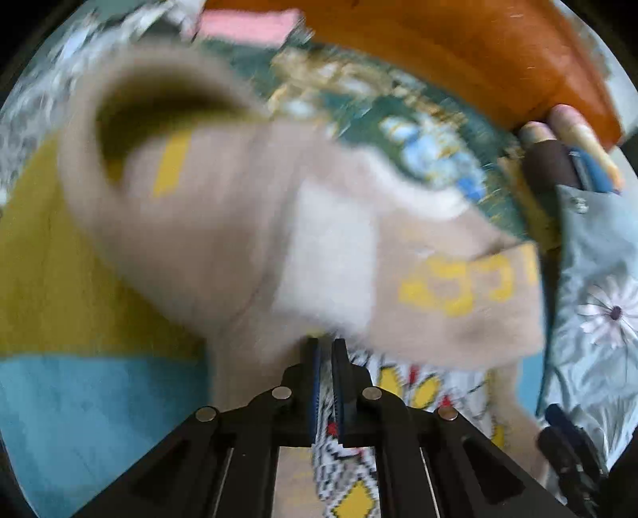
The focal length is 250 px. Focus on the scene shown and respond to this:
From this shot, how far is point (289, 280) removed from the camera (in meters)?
0.13

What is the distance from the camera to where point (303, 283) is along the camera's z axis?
13.2 cm

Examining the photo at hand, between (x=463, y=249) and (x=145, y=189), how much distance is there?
0.28 m

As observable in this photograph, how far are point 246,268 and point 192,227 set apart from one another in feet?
0.13

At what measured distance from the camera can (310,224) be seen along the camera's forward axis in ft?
0.47

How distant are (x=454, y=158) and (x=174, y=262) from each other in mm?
416

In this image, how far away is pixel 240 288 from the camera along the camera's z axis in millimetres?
126

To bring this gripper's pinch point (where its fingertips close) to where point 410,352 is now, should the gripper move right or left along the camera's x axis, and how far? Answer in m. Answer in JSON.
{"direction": "right", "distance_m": 0.062}

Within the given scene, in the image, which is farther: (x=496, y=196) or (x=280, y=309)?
(x=496, y=196)

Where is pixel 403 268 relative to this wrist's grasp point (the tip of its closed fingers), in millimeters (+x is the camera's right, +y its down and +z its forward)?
(62, -43, 49)

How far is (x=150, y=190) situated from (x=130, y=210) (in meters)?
0.02

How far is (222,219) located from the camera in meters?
0.12

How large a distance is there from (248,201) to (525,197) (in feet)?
1.79

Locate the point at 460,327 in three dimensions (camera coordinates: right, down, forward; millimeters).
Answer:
(116, 41, 181)

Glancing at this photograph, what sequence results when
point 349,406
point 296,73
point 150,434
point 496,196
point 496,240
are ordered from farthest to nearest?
1. point 496,196
2. point 296,73
3. point 496,240
4. point 150,434
5. point 349,406

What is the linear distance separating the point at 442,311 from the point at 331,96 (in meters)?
0.33

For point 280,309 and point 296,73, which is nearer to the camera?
point 280,309

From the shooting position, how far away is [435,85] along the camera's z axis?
0.46m

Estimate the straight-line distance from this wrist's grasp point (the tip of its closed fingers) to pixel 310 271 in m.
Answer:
0.04

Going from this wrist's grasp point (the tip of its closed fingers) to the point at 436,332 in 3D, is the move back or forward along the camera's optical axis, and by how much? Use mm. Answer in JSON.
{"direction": "forward", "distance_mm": 40}

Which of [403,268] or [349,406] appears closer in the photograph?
[349,406]

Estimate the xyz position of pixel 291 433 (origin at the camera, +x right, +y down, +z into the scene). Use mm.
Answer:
(-10, 50, 67)

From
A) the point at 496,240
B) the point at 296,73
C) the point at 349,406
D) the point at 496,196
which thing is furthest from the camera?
the point at 496,196

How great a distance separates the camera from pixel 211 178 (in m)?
0.13

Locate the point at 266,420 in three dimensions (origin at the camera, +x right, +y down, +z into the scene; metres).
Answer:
(-0.018, 0.046, 0.068)

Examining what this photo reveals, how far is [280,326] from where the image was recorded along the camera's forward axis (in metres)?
0.13

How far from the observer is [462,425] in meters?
0.06
